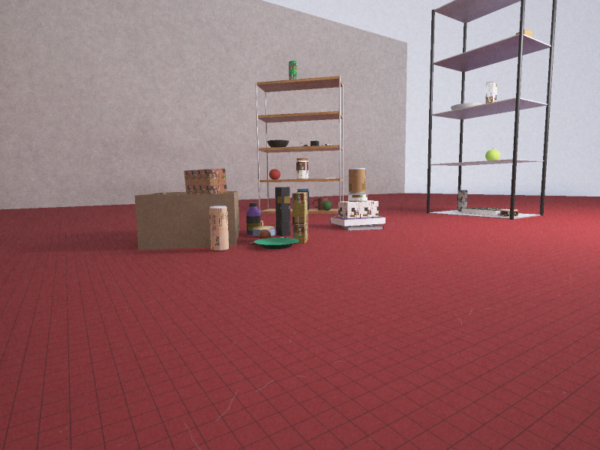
The can seen at (219, 228) vs the book seen at (357, 220), which is nearer the lens?
can
What depth does the camera see the box seen at (283, 211) at (millimeters)?
1353
Along the viewing direction, how far away is the point at (376, 210) (millimeters)?
1596
dist the box seen at (283, 211) to the point at (105, 374) (millimeters)?
1003
Roughly how much farther back than the point at (290, 328) is the point at (133, 237) (millimeters)?
900
Looking at this photo, what's the depth of the point at (499, 294) (millimeters)?
631
